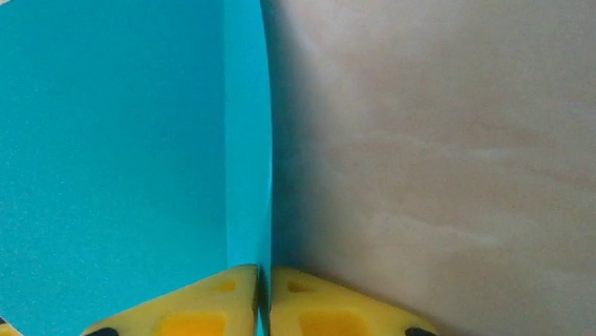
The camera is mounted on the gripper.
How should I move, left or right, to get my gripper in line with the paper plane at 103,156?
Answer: left
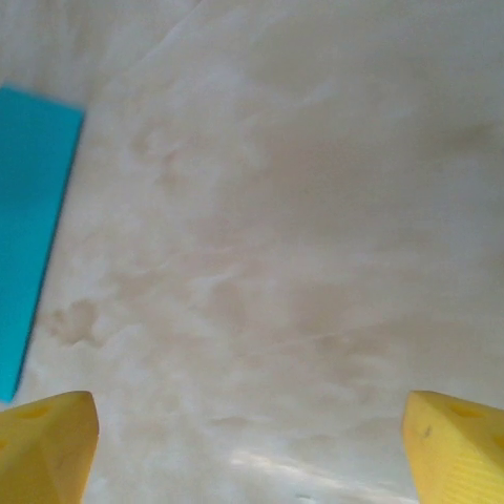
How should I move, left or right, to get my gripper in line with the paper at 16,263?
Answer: left
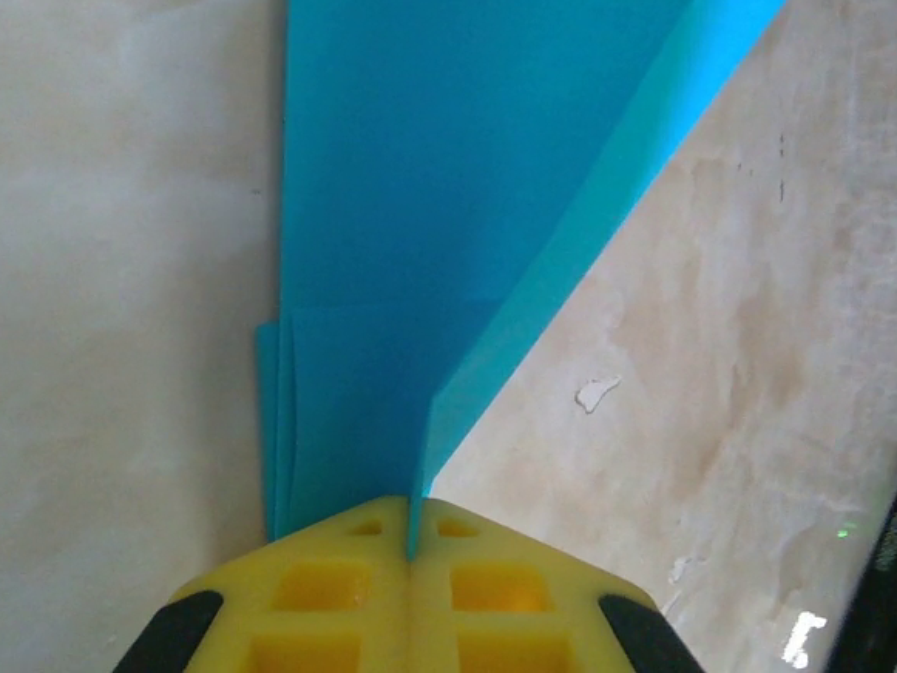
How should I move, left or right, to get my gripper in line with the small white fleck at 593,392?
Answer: right
